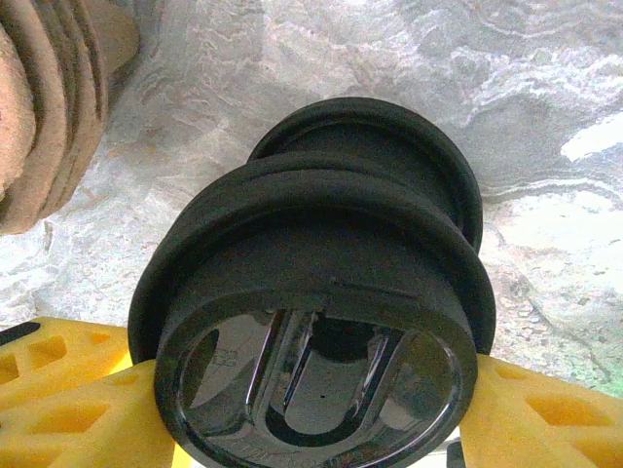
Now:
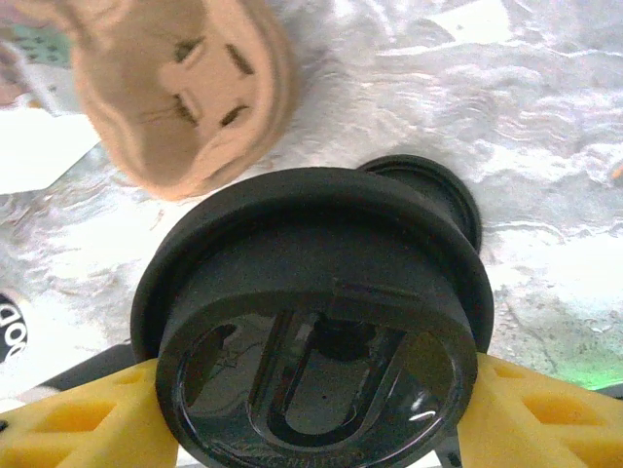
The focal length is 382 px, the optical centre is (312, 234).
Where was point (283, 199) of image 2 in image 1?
moved
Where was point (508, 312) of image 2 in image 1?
[533, 312]
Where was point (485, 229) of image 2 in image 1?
[486, 200]
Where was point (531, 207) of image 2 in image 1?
[562, 155]
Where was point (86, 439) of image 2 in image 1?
on the gripper
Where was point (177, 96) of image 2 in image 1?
out of view
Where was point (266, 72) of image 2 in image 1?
out of view
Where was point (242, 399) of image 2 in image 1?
moved
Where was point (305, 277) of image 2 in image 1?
on the gripper
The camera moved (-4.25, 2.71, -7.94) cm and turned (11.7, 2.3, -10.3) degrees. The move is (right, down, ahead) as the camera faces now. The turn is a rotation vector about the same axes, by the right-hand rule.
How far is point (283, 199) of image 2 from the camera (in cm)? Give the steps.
Same point in image 1: it moved, so can't triangulate
Depth by eye ≈ 7.2 cm
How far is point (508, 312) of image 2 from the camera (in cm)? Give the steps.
Same point in image 1: (533, 312)
Lens distortion: small
Without the rotation = (533, 312) rotated by (-11.7, -2.3, 10.3) degrees = (503, 435)
Parallax in y = 435 − 312 = 123 px
Pixels from centre = 435 − 234 = 201 px
Depth = (focal length × move down − pixels from centre × move ahead) ÷ parallax = (382 × 2.71 − 201 × (-7.94)) ÷ 123 = (1035.22 − (-1595.94)) ÷ 123 = 2631.16 ÷ 123 = 21.4 cm
